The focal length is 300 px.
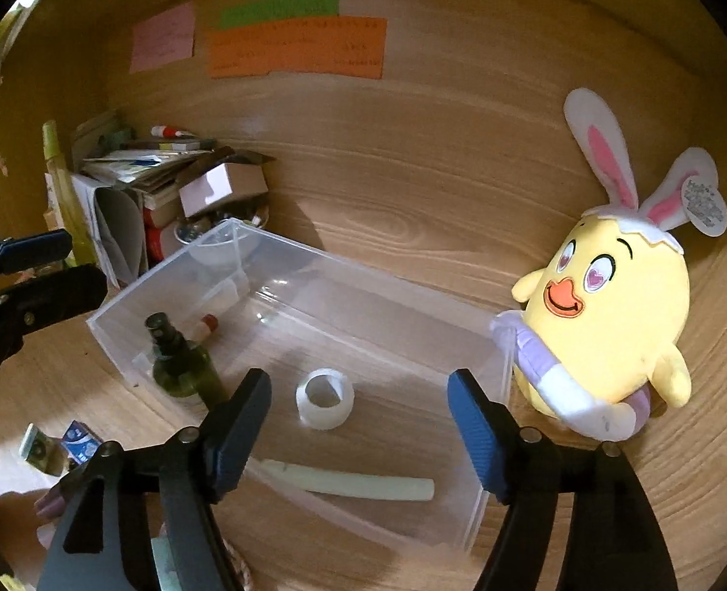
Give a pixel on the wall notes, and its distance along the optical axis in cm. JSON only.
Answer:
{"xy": [297, 47], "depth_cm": 21.5}

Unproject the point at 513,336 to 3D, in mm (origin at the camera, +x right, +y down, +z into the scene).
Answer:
(104, 28, 190)

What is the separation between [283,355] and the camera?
24.2 cm

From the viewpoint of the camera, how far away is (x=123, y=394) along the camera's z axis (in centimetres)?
18.3

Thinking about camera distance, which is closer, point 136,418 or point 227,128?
point 136,418

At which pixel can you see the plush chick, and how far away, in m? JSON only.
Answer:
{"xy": [612, 326], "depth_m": 0.142}

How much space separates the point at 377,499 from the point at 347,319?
0.15 meters

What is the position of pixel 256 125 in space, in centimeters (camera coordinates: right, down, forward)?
(-11.5, -18.7, 27.8)

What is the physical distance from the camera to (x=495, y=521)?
14.9 cm

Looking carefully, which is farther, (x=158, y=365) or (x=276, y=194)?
(x=276, y=194)

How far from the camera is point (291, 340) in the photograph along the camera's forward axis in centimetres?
25.5

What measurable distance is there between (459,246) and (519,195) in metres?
0.08

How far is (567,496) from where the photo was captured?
0.514 feet

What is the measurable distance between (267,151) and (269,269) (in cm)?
14.0

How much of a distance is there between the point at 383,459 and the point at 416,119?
0.28 meters

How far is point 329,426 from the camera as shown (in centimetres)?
18.8

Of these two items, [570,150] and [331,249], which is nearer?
[570,150]

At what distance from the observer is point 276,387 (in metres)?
0.22

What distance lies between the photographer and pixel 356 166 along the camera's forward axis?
0.28 metres
